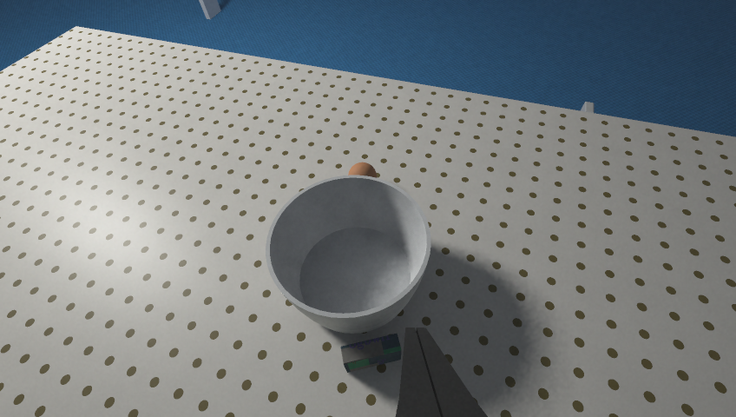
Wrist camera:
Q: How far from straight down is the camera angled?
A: 37°.
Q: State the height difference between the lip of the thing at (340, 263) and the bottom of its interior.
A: 0.089 m.
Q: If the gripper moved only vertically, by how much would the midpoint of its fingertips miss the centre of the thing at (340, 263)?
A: 0.159 m.
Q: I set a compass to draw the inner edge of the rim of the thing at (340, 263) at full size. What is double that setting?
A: 0.168 m.
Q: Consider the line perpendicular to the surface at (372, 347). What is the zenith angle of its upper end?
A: 0°.
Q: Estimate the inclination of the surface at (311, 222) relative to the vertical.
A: 10°.
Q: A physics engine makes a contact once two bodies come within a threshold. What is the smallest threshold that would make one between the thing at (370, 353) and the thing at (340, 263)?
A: 0.012 m.
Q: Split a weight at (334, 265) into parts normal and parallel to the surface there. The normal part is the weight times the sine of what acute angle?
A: 90°.
